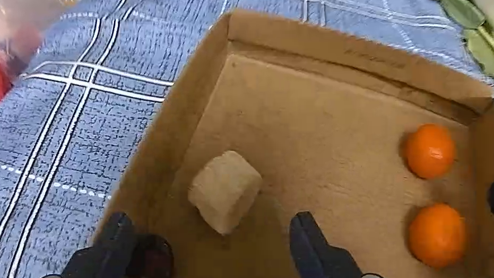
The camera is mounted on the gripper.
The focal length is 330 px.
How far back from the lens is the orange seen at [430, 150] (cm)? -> approximately 15.4 cm
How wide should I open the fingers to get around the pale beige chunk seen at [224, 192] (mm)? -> approximately 29 mm
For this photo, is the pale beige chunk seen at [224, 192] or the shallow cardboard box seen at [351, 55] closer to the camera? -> the pale beige chunk
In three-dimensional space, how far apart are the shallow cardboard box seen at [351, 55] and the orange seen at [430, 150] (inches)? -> approximately 3.1 in
